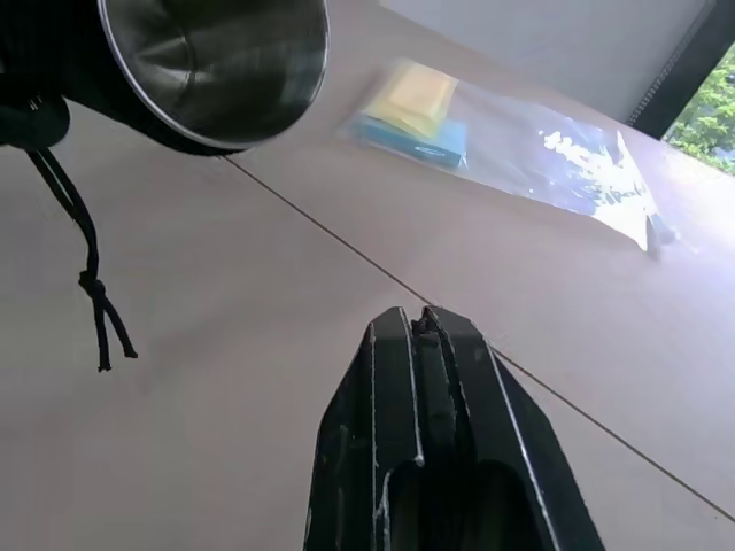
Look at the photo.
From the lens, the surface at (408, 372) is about 0.069 meters away.
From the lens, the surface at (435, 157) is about 0.296 meters away.
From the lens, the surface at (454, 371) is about 0.069 meters away.
